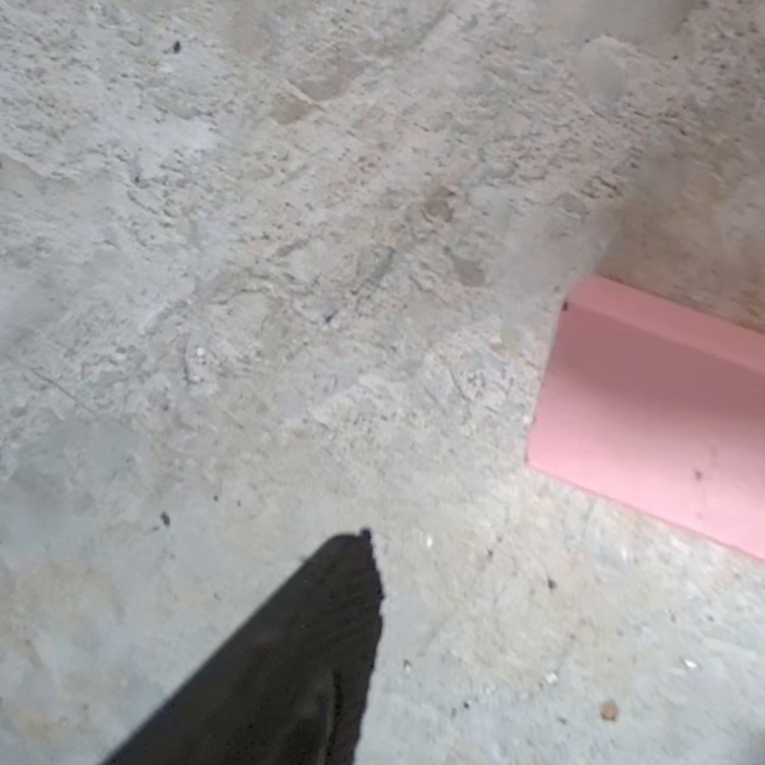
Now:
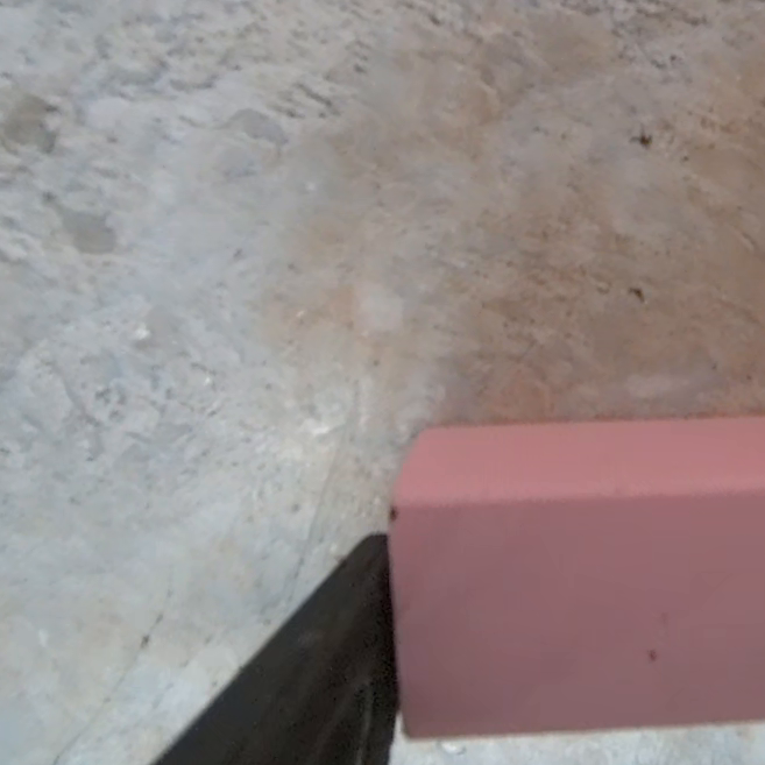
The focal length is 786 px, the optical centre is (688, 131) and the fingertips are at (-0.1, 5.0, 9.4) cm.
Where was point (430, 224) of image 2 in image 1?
[679, 270]
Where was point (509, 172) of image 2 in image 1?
[732, 235]
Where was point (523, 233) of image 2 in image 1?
[742, 278]
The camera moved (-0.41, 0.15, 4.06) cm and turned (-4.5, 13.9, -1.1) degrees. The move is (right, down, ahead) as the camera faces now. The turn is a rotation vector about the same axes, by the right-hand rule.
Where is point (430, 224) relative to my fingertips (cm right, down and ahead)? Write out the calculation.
In image 1: (679, 270)
Lens distortion: small
Without the rotation = (679, 270) rotated by (4.5, -13.9, 1.1) degrees = (483, 208)
Parallax in x = 483 - 430 = 53 px
Pixels from centre = 483 - 688 = -205 px
Depth = (focal length * move right - pixels from centre * move ahead) / parallax = (786 * (-0.41) - (-205) * 4.06) / 53 = (-322.26 - (-832.3)) / 53 = 510.04 / 53 = 9.6 cm
Right of the camera = (x - centre x) * depth / focal length = (430 - 688) * 9.6 / 786 = -3.2 cm
Down from the camera = (y - centre y) * depth / focal length = (224 - 131) * 9.6 / 786 = 1.1 cm
From the fingertips = (right, down, depth) - fingertips = (-3.2, 1.1, 9.6) - (-0.1, 5.0, 9.4) = (-3.1, -3.9, 0.2) cm
If I closed now, would that point be between the fingertips? no
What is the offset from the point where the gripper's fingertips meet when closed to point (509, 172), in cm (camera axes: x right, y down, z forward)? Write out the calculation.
In image 1: (732, 235)
Lens distortion: small
Without the rotation = (732, 235) rotated by (4.5, -13.9, 1.1) degrees = (538, 173)
Parallax in x = 538 - 509 = 29 px
Pixels from centre = 538 - 688 = -150 px
Depth = (focal length * move right - pixels from centre * move ahead) / parallax = (786 * (-0.41) - (-150) * 4.06) / 29 = (-322.26 - (-609)) / 29 = 286.74 / 29 = 9.9 cm
Right of the camera = (x - centre x) * depth / focal length = (509 - 688) * 9.9 / 786 = -2.3 cm
Down from the camera = (y - centre y) * depth / focal length = (172 - 131) * 9.9 / 786 = 0.5 cm
From the fingertips = (right, down, depth) - fingertips = (-2.3, 0.5, 9.9) - (-0.1, 5.0, 9.4) = (-2.2, -4.5, 0.5) cm
If I closed now, would that point be between the fingertips? no
